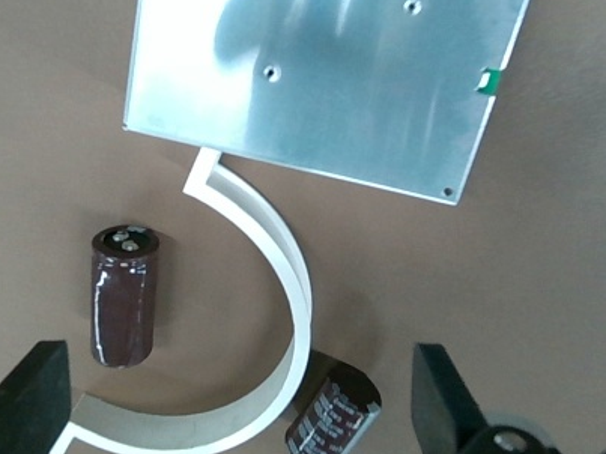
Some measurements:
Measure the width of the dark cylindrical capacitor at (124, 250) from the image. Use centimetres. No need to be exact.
3
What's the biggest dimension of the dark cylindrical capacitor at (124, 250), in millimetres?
66
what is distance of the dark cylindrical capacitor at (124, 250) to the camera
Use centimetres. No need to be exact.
26
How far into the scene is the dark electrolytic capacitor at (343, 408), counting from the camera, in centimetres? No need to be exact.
27
